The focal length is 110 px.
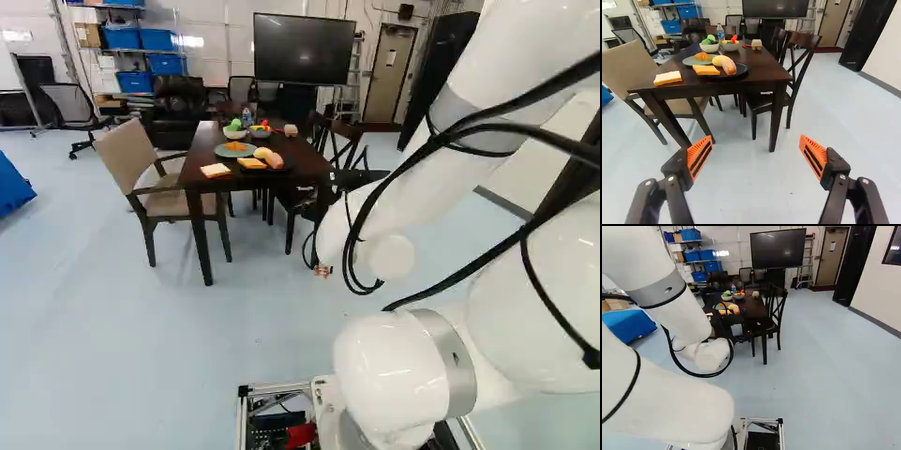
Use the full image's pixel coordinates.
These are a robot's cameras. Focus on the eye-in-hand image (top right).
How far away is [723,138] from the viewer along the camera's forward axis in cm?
116.3

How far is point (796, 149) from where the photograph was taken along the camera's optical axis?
1.07 meters

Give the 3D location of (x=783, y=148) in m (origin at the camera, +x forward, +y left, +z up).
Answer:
(1.078, -0.264, -0.318)

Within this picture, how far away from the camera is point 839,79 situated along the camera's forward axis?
2.20 metres

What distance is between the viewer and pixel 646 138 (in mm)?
1146

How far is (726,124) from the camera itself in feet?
4.31

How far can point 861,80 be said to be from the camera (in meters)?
2.19

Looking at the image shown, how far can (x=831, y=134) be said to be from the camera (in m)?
1.20

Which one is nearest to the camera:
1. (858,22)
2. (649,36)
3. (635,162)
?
(635,162)

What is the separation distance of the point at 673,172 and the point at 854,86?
2737 millimetres

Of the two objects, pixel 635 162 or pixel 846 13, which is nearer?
pixel 635 162

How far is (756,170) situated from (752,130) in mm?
346

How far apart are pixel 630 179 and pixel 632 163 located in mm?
155

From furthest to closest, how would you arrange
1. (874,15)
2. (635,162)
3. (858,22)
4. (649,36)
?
(649,36)
(858,22)
(874,15)
(635,162)

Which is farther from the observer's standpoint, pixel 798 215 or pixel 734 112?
pixel 734 112

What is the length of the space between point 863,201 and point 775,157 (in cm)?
97.7

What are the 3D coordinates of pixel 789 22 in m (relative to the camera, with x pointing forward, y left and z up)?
(3.641, -1.084, 3.080)

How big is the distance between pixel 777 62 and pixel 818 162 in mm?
771

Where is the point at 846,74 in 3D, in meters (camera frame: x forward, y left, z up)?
(2.401, -1.953, 0.896)

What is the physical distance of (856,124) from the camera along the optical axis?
4.241 feet

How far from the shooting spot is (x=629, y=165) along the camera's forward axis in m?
0.93

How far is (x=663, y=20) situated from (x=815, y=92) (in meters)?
4.18

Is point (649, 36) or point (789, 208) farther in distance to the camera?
point (649, 36)
